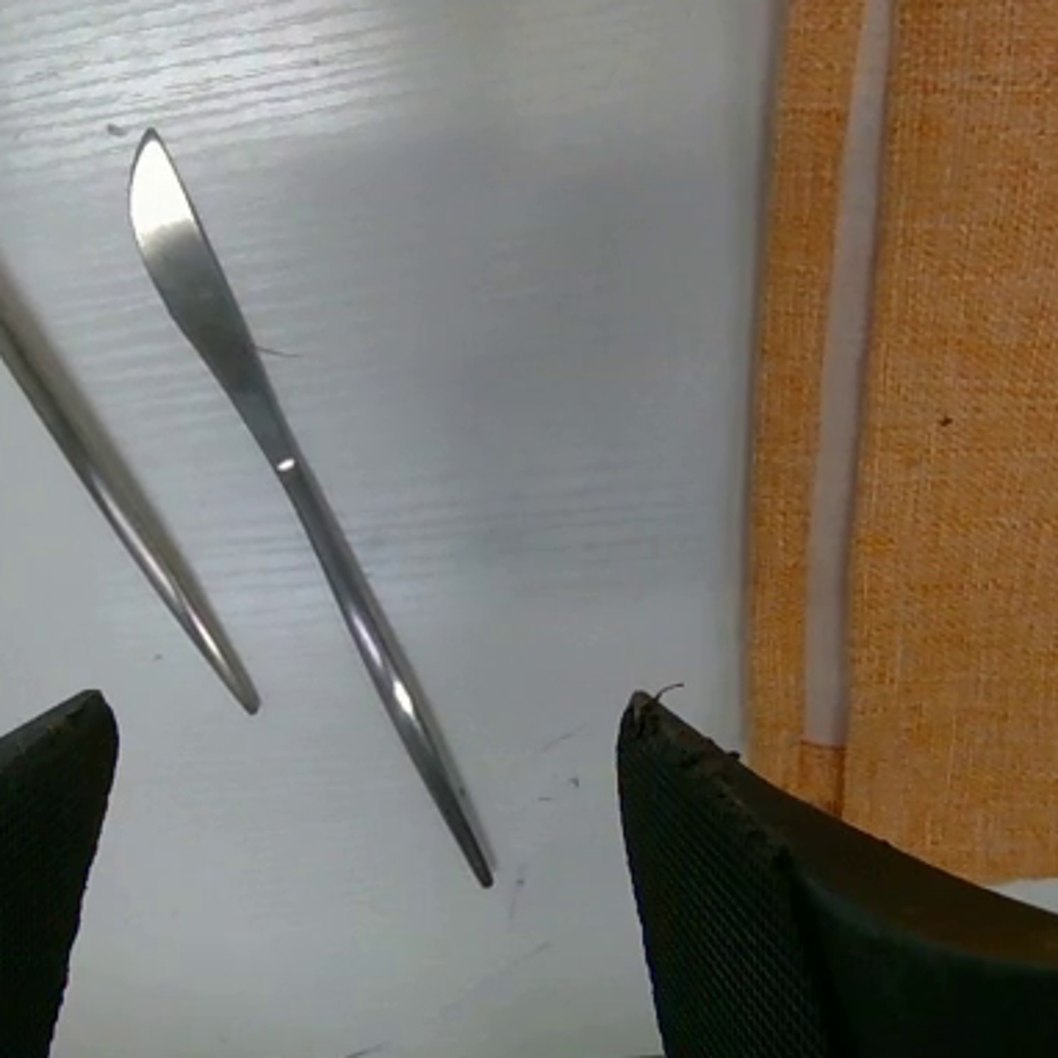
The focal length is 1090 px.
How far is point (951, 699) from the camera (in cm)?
26.5
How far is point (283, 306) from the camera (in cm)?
24.3
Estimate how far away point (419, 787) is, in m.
0.304
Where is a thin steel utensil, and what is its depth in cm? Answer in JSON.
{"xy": [189, 275], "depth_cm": 24.0}
